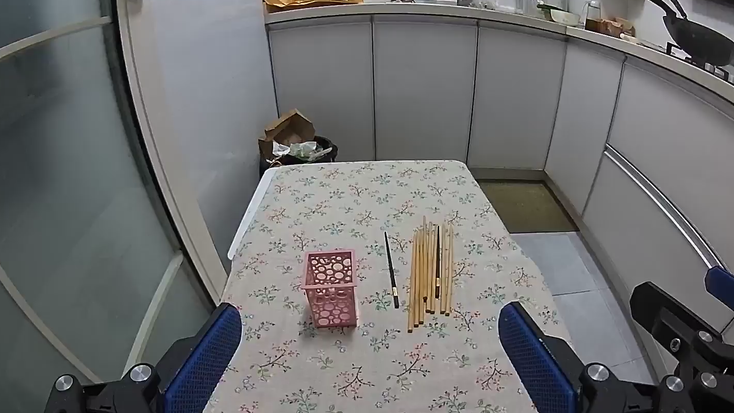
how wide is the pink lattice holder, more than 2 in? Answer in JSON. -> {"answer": true}
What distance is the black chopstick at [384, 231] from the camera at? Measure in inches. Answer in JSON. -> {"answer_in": 26.7}
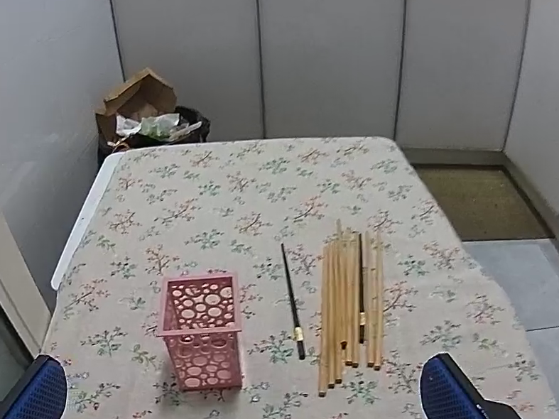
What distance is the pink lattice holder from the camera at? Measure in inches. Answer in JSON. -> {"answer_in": 16.2}
